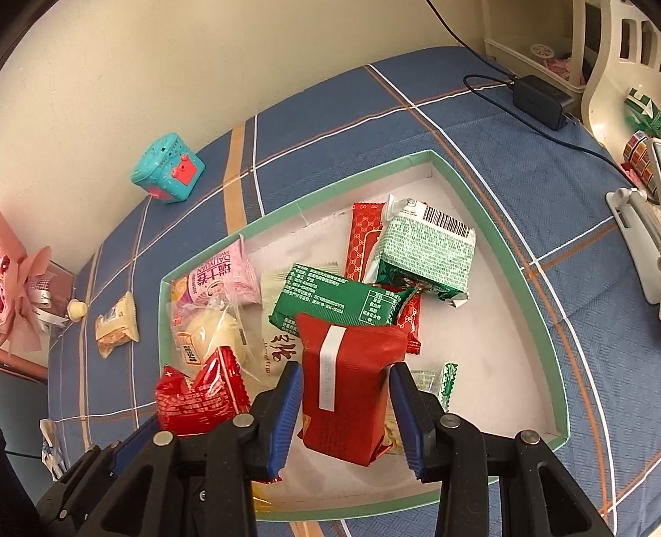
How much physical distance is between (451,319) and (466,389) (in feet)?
0.16

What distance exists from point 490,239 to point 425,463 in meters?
0.15

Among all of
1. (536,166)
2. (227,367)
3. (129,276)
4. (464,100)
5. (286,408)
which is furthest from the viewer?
(129,276)

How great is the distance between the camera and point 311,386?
4.92 inches

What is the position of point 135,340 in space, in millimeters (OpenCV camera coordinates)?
(-247, 82, 273)

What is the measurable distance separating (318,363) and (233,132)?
1.340ft

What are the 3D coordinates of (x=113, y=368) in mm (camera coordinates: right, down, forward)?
(-314, 131, 284)

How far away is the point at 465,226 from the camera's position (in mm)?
164

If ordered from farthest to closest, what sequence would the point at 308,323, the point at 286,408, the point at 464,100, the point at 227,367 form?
the point at 464,100, the point at 308,323, the point at 227,367, the point at 286,408

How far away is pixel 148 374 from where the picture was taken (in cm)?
25.1

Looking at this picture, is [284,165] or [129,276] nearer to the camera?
[284,165]

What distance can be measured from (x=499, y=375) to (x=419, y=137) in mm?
226

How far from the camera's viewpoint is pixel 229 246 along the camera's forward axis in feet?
0.77

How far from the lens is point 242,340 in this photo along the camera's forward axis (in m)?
0.19

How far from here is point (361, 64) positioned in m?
0.37

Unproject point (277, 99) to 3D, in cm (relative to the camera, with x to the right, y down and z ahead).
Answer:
(-9.2, -28.8, 39.7)

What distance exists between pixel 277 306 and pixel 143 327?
240mm

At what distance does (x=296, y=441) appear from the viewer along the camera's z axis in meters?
0.17

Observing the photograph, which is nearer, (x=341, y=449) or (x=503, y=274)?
(x=341, y=449)

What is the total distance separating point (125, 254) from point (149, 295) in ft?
0.50

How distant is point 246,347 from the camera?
186 millimetres

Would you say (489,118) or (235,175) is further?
(235,175)

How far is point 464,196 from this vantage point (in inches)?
7.13
